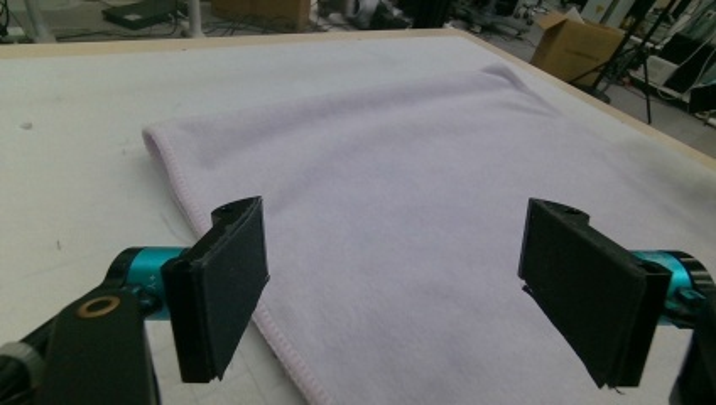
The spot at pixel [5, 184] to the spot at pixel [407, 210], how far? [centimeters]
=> 21.0 centimeters
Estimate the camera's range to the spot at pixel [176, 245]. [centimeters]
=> 17.4 centimeters
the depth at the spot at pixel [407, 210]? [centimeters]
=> 22.8 centimeters
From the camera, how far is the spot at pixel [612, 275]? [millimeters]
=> 69 millimeters
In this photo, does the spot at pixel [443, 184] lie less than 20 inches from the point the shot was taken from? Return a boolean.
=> true
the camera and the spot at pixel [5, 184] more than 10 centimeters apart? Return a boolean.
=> true
